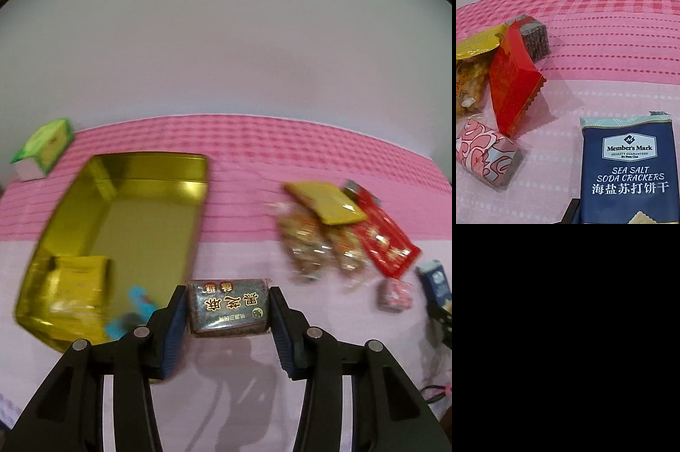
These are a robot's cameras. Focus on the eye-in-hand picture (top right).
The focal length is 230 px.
**Question:** Is the surface at (628, 172) less than 20 cm out from the lens? Reply YES or NO.
**Answer:** YES

**Question:** What depth does the camera see the surface at (468, 83) at?
**Answer:** 20.4 cm

**Question:** What's the length of the vector from the blue soda cracker pack at (630, 209) to the surface at (502, 129)?
**Answer:** 11.1 cm

**Question:** Can you tell how far the surface at (488, 64) is from the camera?
**Answer:** 22.2 cm

**Question:** Which object, the surface at (532, 179) or the blue soda cracker pack at (630, 209), has more distance to the camera?
**Answer:** The surface at (532, 179)

